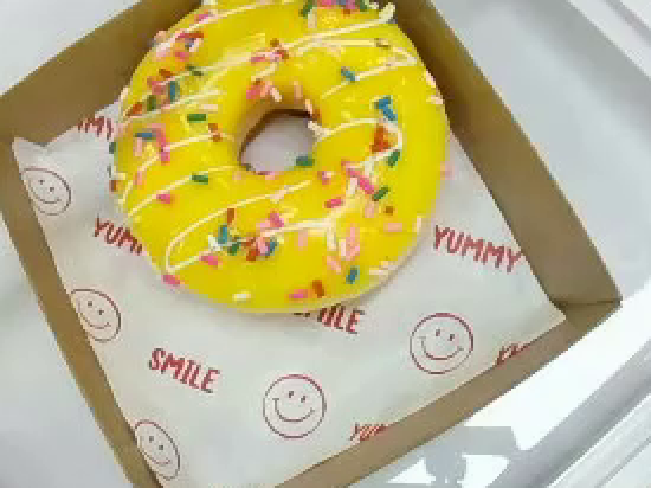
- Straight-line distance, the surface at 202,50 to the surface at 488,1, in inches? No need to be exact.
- Roughly 3 in in a straight line.
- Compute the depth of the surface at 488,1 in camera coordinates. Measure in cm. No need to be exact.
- 25 cm from the camera.
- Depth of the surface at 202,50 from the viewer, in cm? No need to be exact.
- It's about 23 cm away.
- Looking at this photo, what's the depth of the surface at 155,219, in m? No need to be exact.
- Somewhere near 0.22 m.
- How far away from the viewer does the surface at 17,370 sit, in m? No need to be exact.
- Close to 0.25 m.
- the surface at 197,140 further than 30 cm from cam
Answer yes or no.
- no
